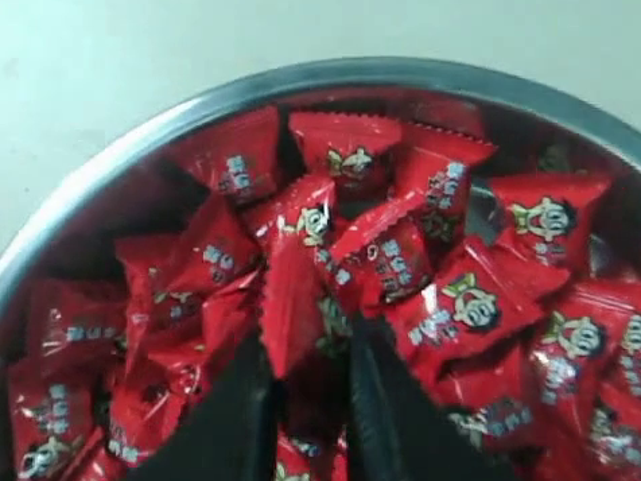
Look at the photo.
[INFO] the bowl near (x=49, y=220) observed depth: 17.3 centimeters.
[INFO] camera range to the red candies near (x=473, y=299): 18.0 centimeters.
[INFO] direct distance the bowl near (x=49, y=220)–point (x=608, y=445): 15.8 centimeters.
